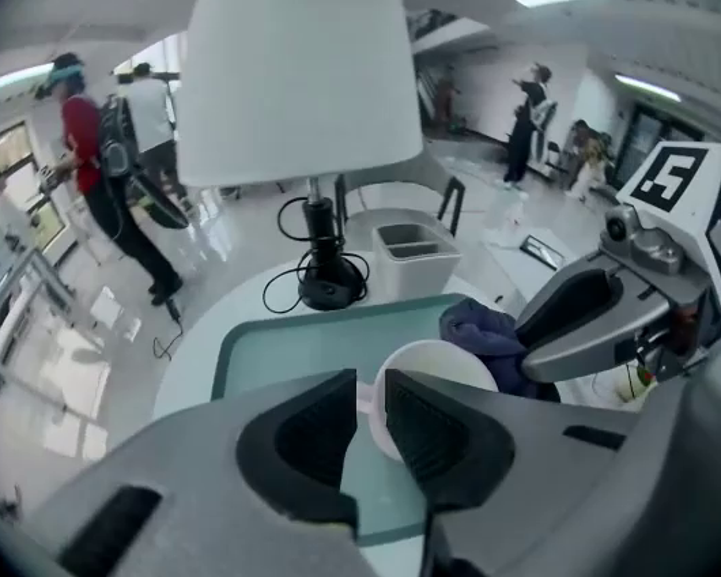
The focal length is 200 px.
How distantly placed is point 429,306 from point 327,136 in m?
0.24

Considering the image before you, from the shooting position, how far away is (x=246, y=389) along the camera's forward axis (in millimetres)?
206

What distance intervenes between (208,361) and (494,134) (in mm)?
5779

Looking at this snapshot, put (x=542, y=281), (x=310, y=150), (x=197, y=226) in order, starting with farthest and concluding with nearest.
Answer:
1. (x=197, y=226)
2. (x=542, y=281)
3. (x=310, y=150)

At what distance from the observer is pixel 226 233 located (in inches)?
62.64

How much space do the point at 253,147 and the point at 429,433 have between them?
0.15 meters

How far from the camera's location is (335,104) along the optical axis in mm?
80

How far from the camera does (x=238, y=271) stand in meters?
1.30

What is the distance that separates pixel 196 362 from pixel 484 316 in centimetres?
32.2

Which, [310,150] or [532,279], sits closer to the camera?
[310,150]

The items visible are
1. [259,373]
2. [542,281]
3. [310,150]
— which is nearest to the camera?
[310,150]

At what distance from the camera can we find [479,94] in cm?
315.2

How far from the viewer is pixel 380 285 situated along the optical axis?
0.31 m

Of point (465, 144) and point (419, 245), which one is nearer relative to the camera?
point (419, 245)

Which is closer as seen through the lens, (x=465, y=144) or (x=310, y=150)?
(x=310, y=150)

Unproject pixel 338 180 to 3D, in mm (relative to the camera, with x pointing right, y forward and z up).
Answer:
(-86, 694, 396)

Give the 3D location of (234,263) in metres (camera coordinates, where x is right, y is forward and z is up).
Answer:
(-0.903, 1.354, 0.168)

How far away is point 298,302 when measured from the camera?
26.7 cm

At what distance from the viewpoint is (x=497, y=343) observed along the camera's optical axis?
0.386ft

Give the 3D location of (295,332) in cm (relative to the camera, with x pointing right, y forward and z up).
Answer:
(-8.2, 25.6, -5.7)

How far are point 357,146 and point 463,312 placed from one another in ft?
0.41

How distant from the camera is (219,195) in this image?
211.4 cm

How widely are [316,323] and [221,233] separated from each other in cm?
185.2
